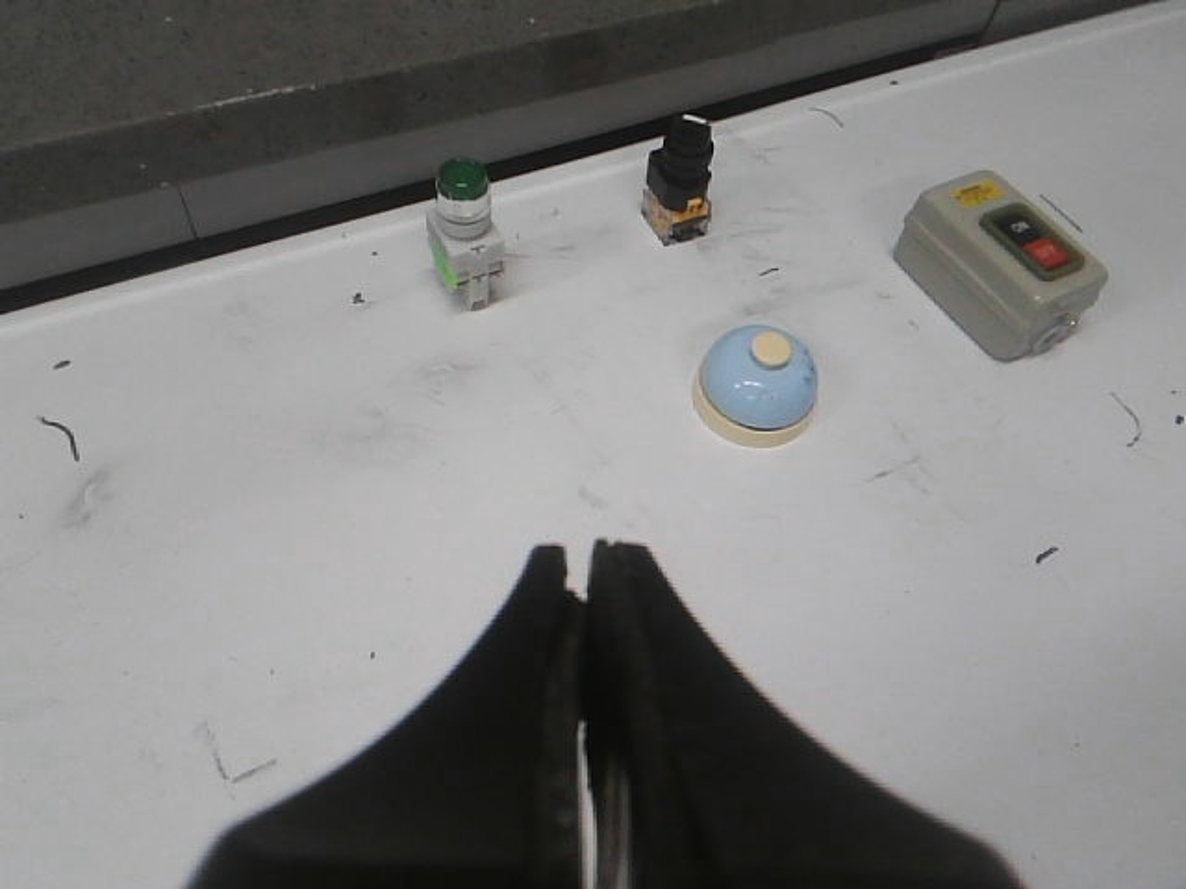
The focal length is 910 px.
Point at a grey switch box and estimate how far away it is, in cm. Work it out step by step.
Location: (986, 254)
Endpoints: (918, 198), (1072, 332)
Size in pixels = √((1072 − 918)² + (332 − 198)²) = 204 px
True size ≈ 11.1 cm
Depth = focal length × true size / size in pixels = 910 × 11.1 / 204 = 49.5 cm
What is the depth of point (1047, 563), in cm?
43.1
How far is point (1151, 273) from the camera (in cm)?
55.9
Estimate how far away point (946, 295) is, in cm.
51.7
